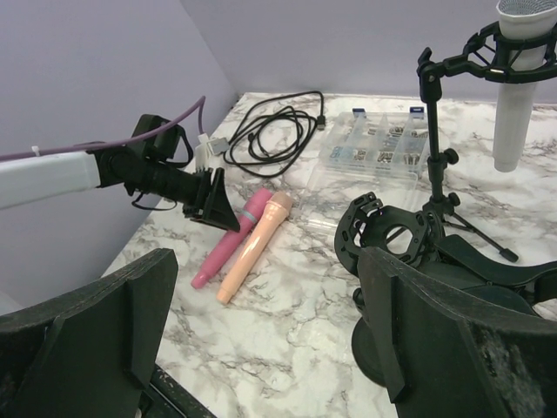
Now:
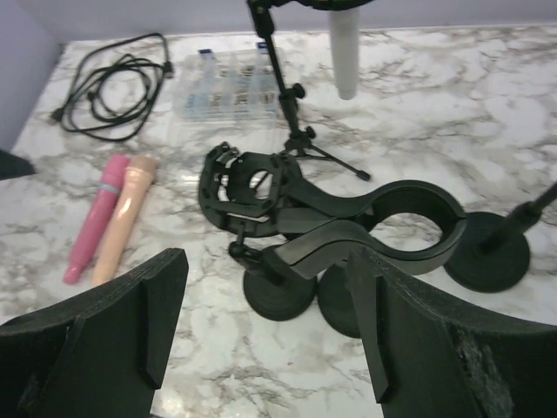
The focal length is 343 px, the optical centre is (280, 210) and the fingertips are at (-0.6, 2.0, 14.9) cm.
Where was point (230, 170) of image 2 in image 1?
[369, 219]
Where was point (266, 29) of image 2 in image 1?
[432, 95]
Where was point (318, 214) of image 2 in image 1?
[471, 275]
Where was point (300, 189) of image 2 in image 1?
[454, 246]
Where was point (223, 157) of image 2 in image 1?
[366, 206]
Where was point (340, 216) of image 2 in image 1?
[497, 282]
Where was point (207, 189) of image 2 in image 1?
[347, 232]
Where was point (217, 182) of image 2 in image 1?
[355, 228]
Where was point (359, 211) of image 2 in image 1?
[519, 282]
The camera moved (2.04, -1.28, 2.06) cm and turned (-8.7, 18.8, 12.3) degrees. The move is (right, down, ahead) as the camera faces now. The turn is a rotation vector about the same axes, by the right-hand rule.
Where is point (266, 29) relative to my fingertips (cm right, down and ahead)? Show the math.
In image 1: (432, 95)
Lens distortion: small, but the shift is too small to rely on once the turn is undone
Estimated depth ≈ 32.8 cm
Right of the camera ≈ -1.4 cm
Down from the camera ≈ -17.5 cm
From the fingertips = (right, down, depth) - fingertips = (-1.4, -17.5, 32.8) - (-0.6, 2.0, 14.9) = (-0.8, -19.5, 17.9) cm
Between the fingers? no
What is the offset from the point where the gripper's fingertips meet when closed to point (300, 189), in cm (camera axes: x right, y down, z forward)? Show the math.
In image 1: (454, 246)
Lens distortion: small, but the shift is too small to rely on once the turn is undone
Estimated depth ≈ 19.8 cm
Right of the camera = (x - centre x) * depth / focal length = (300 - 280) * 19.8 / 343 = 1.2 cm
Down from the camera = (y - centre y) * depth / focal length = (189 - 210) * 19.8 / 343 = -1.2 cm
From the fingertips = (right, down, depth) - fingertips = (1.2, -1.2, 19.8) - (-0.6, 2.0, 14.9) = (1.8, -3.2, 4.9) cm
Between the fingers? no
